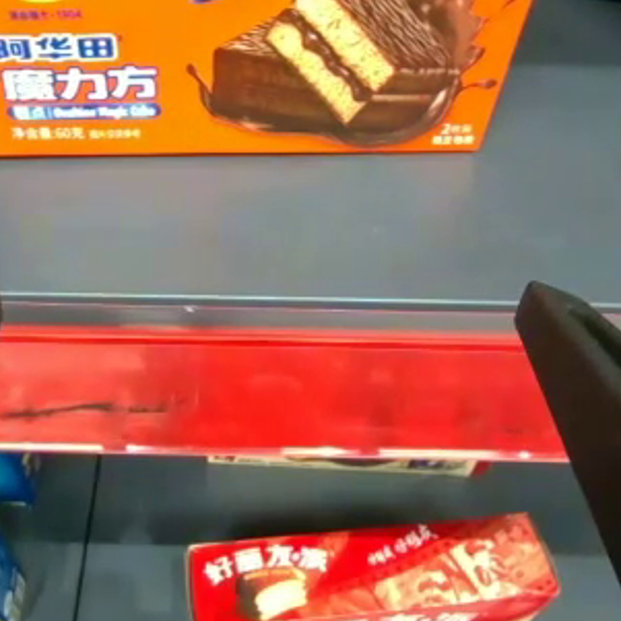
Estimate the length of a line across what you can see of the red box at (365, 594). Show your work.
Real size ≈ 23.6 cm
Endpoints: (194, 613), (553, 575)
Size in the image = sqrt((553 - 194)^2 + (613 - 575)^2) = 361 px
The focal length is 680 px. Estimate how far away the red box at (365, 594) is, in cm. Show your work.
Distance from the camera = focal length * real size / size in the image = 680 * 23.6 / 361 = 44.5 cm
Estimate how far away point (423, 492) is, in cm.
57.9
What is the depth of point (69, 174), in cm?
22.7
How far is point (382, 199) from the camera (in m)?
0.220
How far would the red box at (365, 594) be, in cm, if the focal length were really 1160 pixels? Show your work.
Distance from the camera = focal length * real size / size in the image = 1160 * 23.6 / 361 = 75.8 cm
